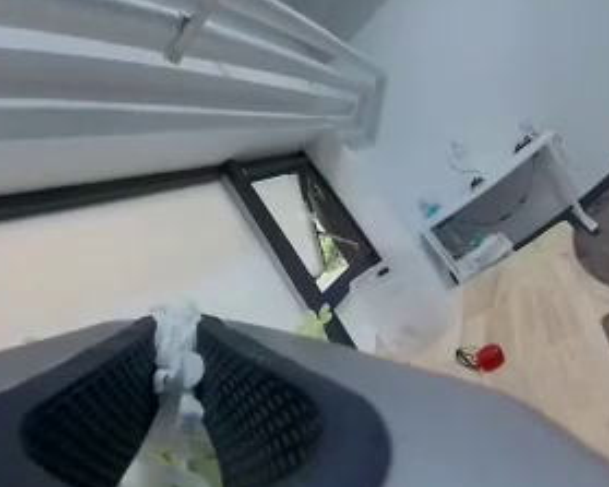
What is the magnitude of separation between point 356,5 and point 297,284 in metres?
2.55

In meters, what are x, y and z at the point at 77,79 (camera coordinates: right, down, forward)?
(-0.688, -0.494, 0.763)

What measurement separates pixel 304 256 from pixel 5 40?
186.8cm

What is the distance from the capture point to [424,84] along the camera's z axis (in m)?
2.60

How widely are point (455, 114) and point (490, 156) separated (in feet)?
1.36

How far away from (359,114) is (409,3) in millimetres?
1063

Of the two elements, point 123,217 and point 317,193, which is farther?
point 317,193

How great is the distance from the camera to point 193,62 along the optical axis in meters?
1.15

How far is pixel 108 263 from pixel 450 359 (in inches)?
41.35

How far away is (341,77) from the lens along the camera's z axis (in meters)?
2.15

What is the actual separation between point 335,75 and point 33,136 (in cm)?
190.0

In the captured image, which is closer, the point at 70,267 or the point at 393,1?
the point at 70,267

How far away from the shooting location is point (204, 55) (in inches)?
41.18

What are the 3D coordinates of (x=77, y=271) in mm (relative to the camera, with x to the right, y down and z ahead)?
(-700, 128, 899)

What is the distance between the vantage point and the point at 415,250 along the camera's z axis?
2.20 m

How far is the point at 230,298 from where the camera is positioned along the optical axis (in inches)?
53.56

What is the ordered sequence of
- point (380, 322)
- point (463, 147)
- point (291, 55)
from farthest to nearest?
point (463, 147) > point (291, 55) > point (380, 322)

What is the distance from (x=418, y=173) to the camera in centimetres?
283.8

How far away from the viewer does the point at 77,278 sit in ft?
2.92

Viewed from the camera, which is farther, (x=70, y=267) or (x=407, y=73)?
(x=407, y=73)

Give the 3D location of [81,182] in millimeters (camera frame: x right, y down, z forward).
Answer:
(-750, -181, 938)

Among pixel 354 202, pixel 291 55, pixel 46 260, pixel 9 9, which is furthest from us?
pixel 354 202

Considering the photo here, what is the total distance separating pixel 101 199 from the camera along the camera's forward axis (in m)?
1.04
